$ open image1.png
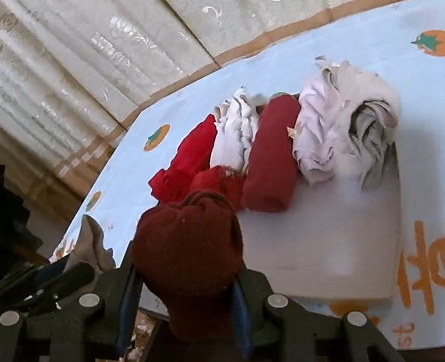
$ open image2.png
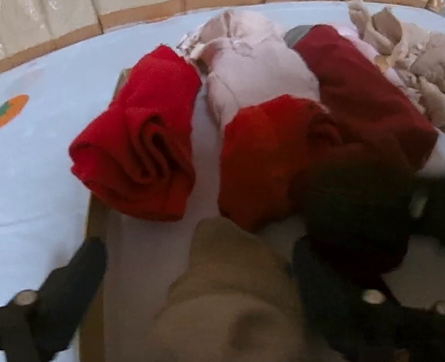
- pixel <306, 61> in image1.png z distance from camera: 449 millimetres
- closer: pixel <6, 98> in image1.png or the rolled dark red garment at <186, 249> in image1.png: The rolled dark red garment at <186, 249> in image1.png
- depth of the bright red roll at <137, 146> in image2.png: 117 millimetres
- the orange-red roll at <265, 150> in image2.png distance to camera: 124 millimetres
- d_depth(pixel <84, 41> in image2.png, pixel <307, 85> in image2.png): 259 millimetres
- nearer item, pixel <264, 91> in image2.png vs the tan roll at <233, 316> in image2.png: The tan roll at <233, 316> in image2.png
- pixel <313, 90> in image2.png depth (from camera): 162 millimetres
